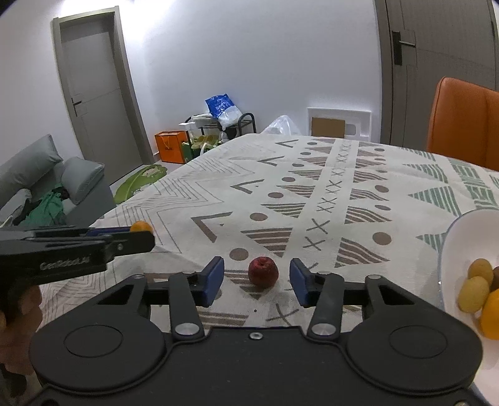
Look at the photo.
The dark red fruit located at (262, 269) is how far from the camera?
(a) 9 centimetres (b) 4 centimetres (c) 2 centimetres (d) 17 centimetres
=> (d) 17 centimetres
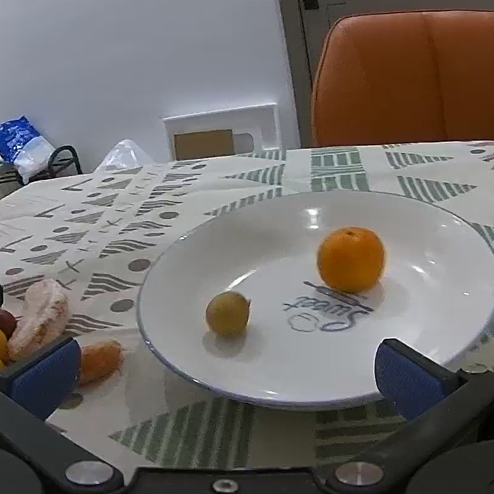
The yellow-green fruit located at (228, 311) is how far from the camera?
(a) 61 centimetres (b) 26 centimetres (c) 17 centimetres (d) 40 centimetres
=> (b) 26 centimetres
